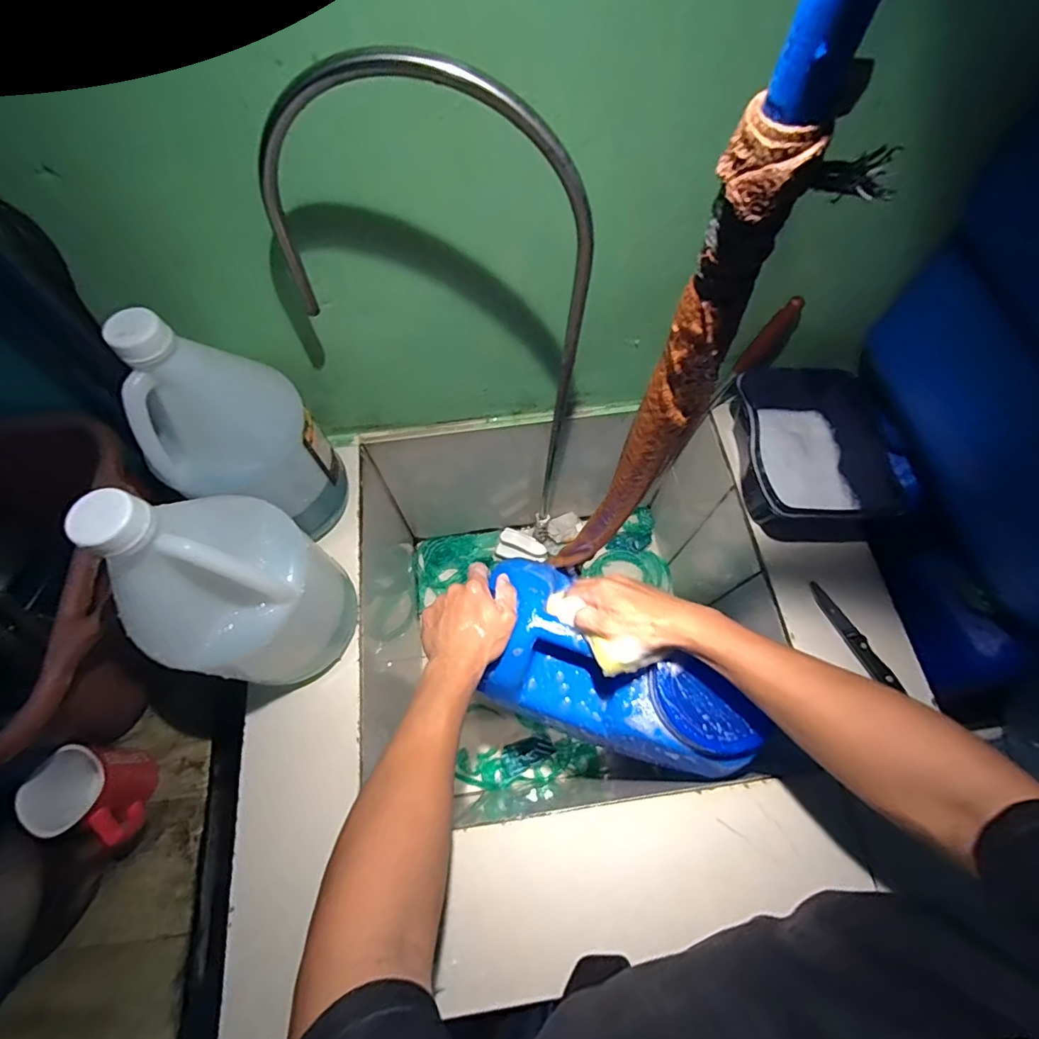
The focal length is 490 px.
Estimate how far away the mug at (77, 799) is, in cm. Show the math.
Opposite edges: (14, 796), (152, 796)
Physical size ≈ 14.1 cm
Size in the image = 152 - 14 = 138 px
Depth = focal length × physical size / size in the image = 490 × 14.1 / 138 = 50.1 cm
